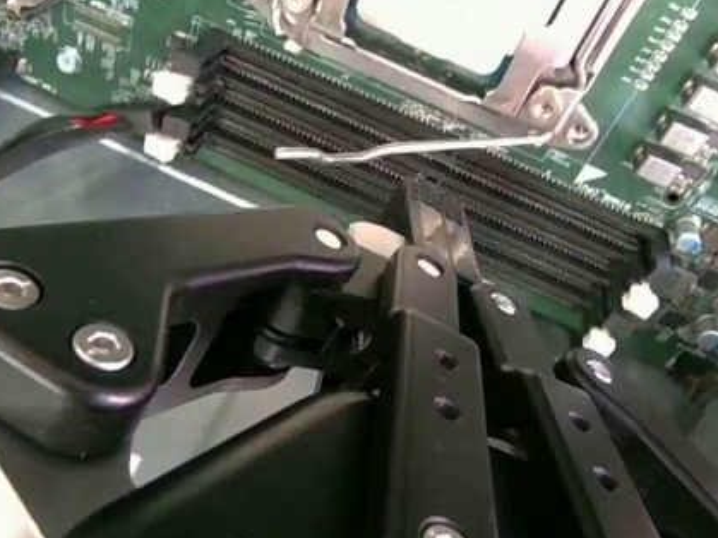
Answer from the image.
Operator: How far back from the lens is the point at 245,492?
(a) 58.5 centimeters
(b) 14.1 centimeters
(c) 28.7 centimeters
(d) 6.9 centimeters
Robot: d
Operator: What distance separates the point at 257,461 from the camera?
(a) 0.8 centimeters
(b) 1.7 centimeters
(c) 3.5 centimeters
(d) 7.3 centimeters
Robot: d
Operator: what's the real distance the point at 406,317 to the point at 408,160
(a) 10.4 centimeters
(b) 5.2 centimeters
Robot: a
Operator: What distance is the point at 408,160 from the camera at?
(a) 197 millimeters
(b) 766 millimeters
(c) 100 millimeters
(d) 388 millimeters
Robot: a
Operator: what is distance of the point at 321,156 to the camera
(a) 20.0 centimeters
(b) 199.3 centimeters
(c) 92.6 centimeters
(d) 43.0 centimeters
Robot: a
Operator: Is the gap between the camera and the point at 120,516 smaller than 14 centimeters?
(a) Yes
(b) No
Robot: a
